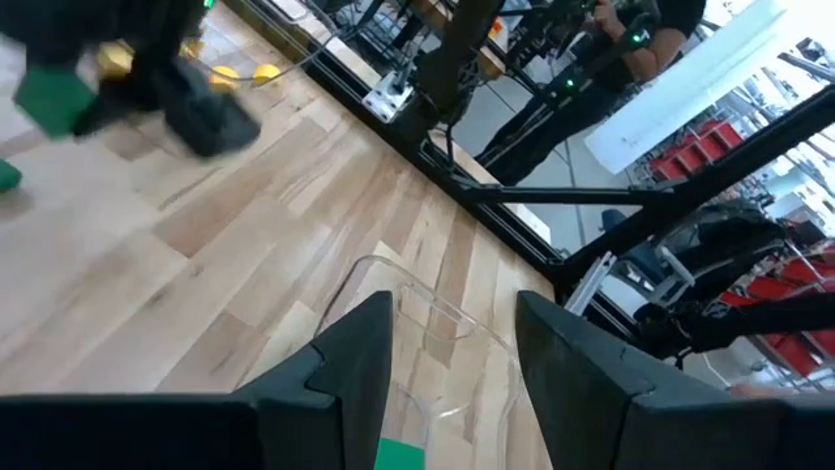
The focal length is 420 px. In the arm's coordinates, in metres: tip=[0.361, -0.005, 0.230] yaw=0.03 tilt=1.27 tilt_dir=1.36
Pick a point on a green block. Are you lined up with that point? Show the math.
Green block: pixel (54, 95)
Where the gripper would land if it went straight down: below the picture
Offset right in the picture: about -0.170 m
Offset up in the picture: about 0.168 m
Picture right, in the arm's axes = (cos(yaw), sin(yaw)) = (cos(0.03), sin(0.03)) = (1.000, 0.030)
Picture up, in the arm's axes = (-sin(yaw), cos(yaw)) = (-0.030, 1.000)
Move = offset right * picture right + offset up * picture up = -0.170 * (1.000, 0.030) + 0.168 * (-0.030, 1.000) = (-0.175, 0.163) m
Goal = tip + move = (0.361, -0.005) + (-0.175, 0.163) = (0.186, 0.158) m
Length of the move = sqrt((-0.175)^2 + 0.163^2) = 0.239 m
Lined up (within 0.02 m)? 0.239 >= 0.02, so no
